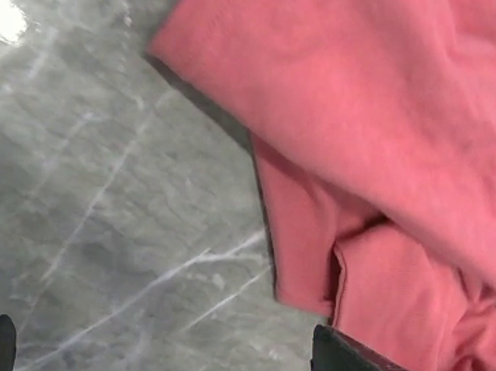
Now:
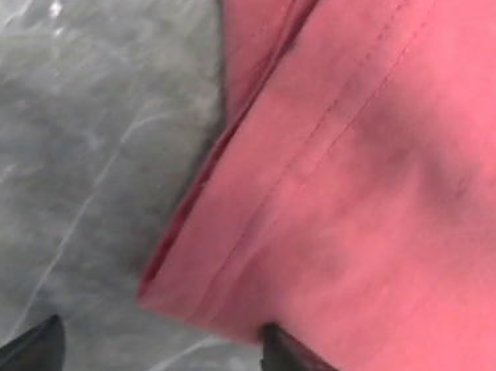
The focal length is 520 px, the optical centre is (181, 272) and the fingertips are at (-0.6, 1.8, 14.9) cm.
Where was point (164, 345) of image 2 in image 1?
[171, 258]
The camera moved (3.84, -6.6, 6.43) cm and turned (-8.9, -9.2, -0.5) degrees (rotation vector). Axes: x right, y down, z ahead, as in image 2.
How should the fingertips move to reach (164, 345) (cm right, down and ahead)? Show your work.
In image 1: (171, 258)
Lens distortion: small
Corrected for the turn = (171, 258) rotated by (8.9, 9.2, 0.5) degrees = (256, 176)
Parallax in y = 176 - 345 = -169 px
Pixels from centre = 176 - 272 = -96 px
Depth = (focal length * move down - pixels from centre * move ahead) / parallax = (520 * (-6.6) - (-96) * 6.43) / (-169) = (-3432 - (-617.28)) / (-169) = -2814.72 / (-169) = 16.7 cm
Right of the camera = (x - centre x) * depth / focal length = (164 - 181) * 16.7 / 520 = -0.5 cm
Down from the camera = (y - centre y) * depth / focal length = (345 - 272) * 16.7 / 520 = 2.3 cm
Offset = (right, down, depth) - fingertips = (-0.5, 2.3, 16.7) - (-0.6, 1.8, 14.9) = (0.1, 0.5, 1.8) cm
Is that point where the fingertips would close? maybe
